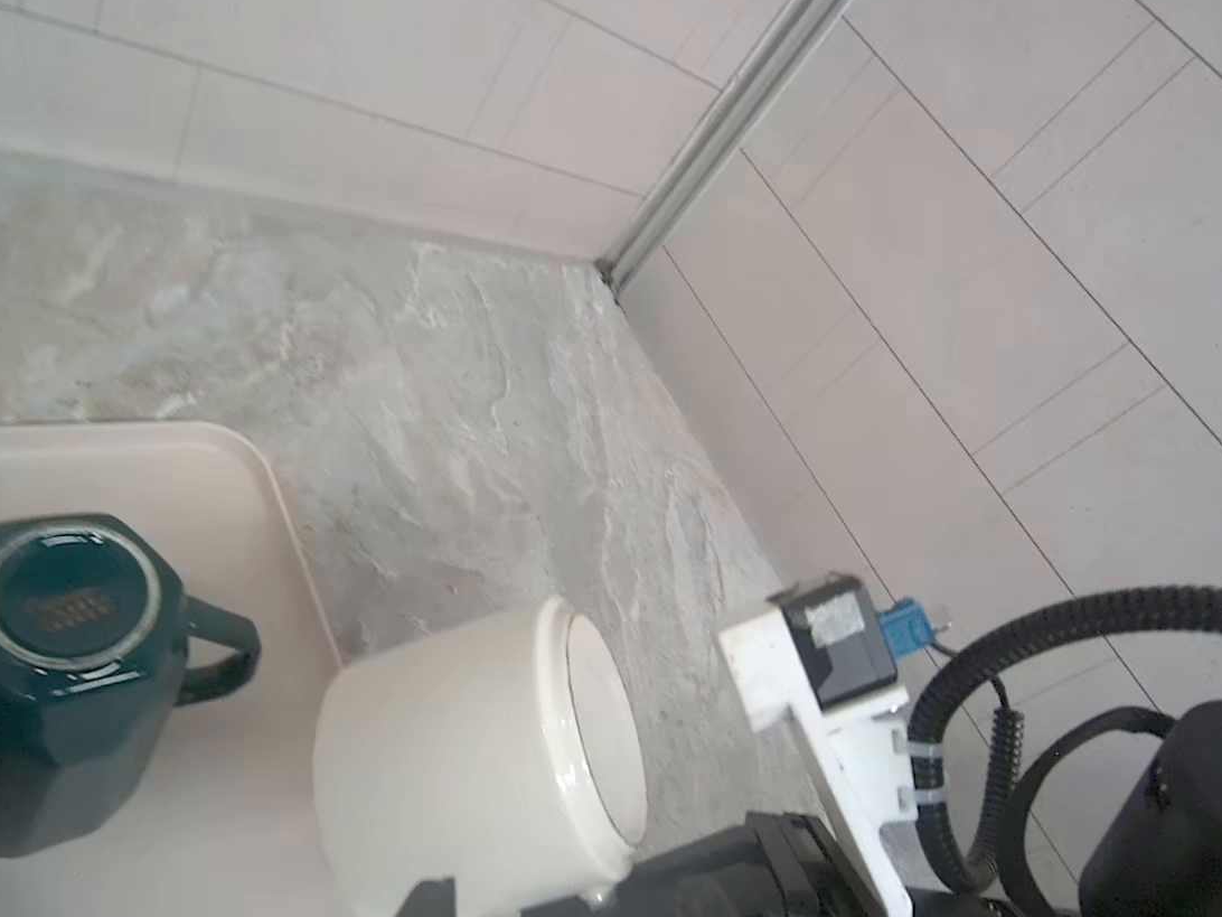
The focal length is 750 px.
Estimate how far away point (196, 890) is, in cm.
29.4
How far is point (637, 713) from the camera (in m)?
0.476
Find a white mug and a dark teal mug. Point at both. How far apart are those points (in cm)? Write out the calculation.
White mug: pixel (479, 775), depth ≈ 20.7 cm
Dark teal mug: pixel (60, 677), depth ≈ 21.1 cm
Difference in the image plane ≈ 12.0 cm
Depth difference = 21.1 − 20.7 = 0.4 cm
Distance = √(difference in the image plane² + depth difference²) = √(12.0² + 0.4²) = 12.0 cm
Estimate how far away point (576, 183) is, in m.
0.705
